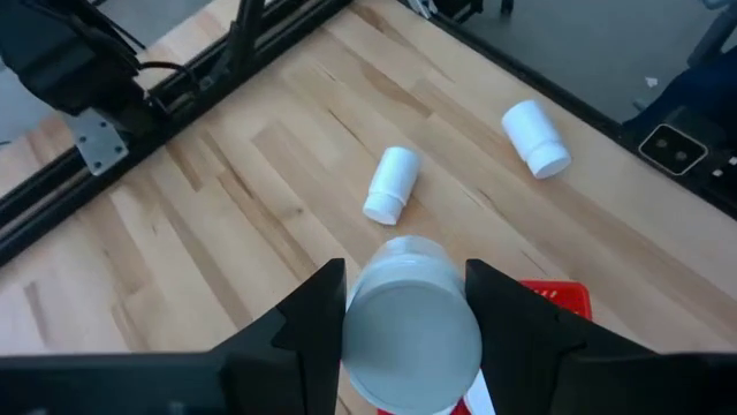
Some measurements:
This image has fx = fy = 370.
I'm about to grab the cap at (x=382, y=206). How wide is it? 35 millimeters
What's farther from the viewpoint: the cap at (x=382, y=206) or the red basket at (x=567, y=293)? the cap
